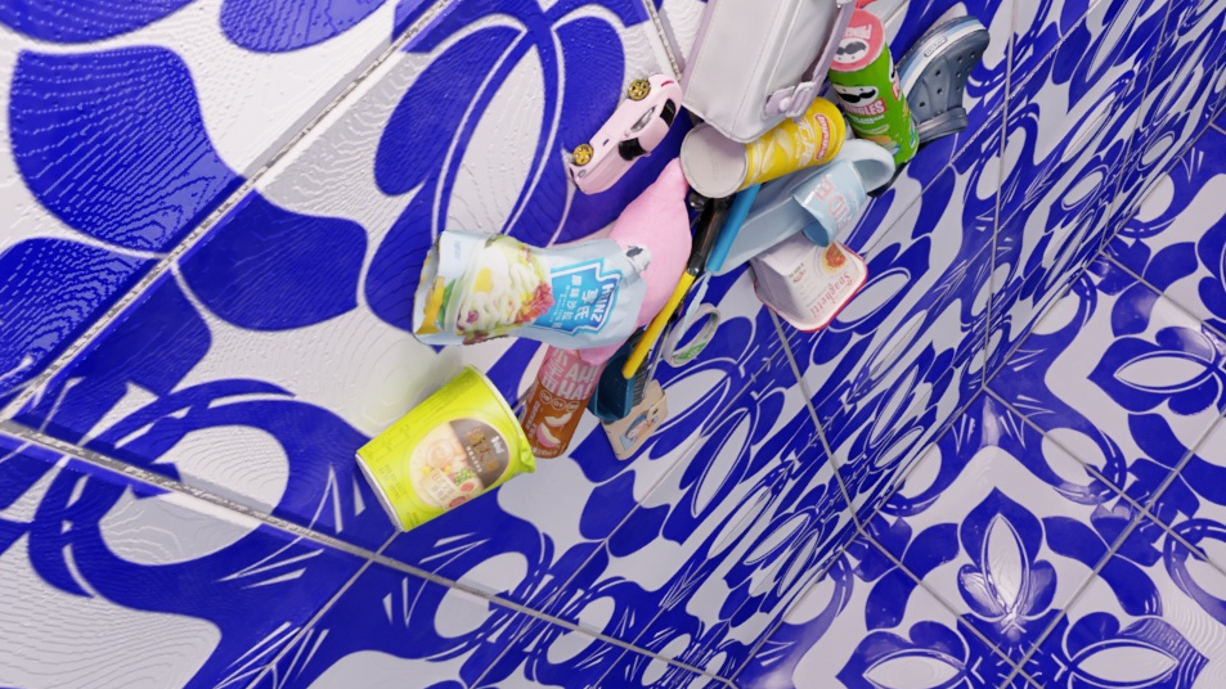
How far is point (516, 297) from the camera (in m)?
0.931
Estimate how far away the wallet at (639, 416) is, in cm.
140.0
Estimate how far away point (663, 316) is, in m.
1.138
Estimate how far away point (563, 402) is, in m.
1.127
